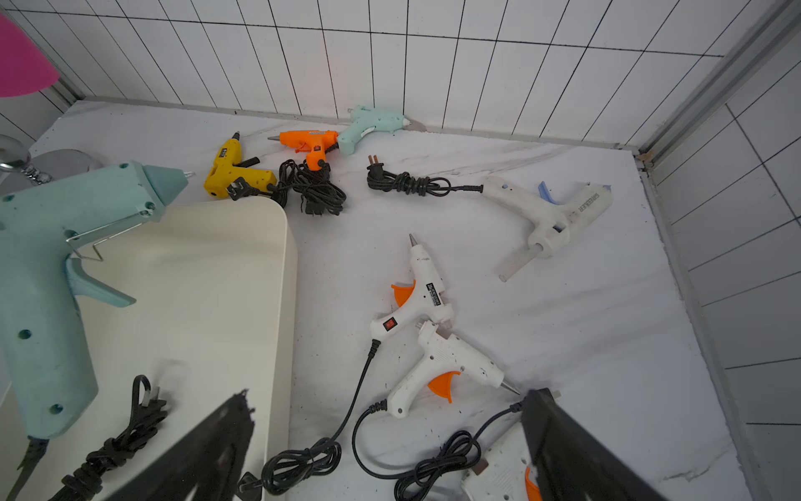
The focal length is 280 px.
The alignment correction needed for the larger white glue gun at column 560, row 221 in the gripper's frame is 23 cm right and 5 cm down.
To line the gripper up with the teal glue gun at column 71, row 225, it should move 23 cm left and 1 cm up.
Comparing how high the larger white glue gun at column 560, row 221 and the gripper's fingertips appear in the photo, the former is higher.
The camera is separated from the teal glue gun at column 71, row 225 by 20 cm.
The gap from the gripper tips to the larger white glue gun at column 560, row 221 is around 39 cm.
